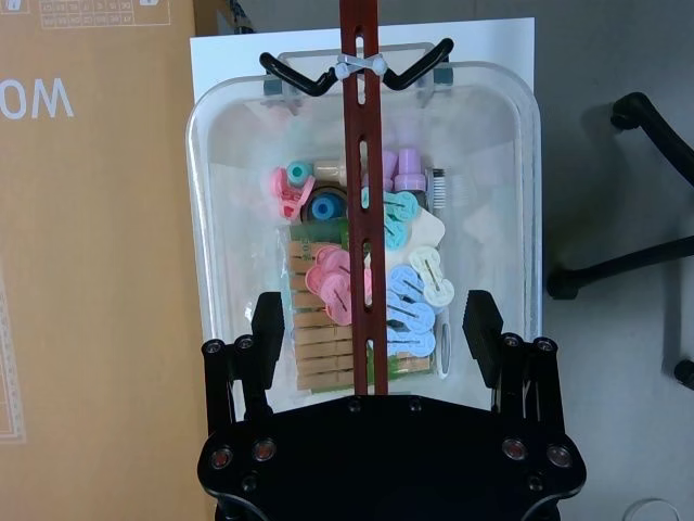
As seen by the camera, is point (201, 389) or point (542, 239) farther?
point (542, 239)

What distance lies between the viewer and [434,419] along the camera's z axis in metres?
0.116

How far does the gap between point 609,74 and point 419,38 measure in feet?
2.311

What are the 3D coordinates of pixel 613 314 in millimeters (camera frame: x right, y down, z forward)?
(576, 113, 905)

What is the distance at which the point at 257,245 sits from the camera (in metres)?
0.361

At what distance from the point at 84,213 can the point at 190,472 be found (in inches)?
11.88

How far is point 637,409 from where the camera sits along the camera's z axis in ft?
3.107

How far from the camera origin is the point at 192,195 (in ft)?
0.794

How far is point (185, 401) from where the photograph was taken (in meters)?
0.459

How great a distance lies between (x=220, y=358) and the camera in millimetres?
148

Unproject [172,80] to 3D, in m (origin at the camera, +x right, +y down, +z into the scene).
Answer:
(-0.168, -0.177, 0.414)

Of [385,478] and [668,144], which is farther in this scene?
[668,144]

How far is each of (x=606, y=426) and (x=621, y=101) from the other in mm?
700

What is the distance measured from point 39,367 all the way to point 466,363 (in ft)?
1.463

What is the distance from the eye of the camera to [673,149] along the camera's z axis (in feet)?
2.529

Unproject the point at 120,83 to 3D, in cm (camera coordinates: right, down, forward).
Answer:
(-22.0, -17.5, 41.4)

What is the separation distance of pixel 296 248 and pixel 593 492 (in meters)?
1.046

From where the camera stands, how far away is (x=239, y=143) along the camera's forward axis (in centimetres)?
28.2

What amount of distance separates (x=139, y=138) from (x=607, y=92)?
0.892 metres

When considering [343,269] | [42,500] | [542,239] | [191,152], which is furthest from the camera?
[542,239]

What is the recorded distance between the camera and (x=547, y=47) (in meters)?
0.844

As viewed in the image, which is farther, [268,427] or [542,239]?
[542,239]

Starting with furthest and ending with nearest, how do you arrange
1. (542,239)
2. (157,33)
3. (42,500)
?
(542,239) > (42,500) > (157,33)
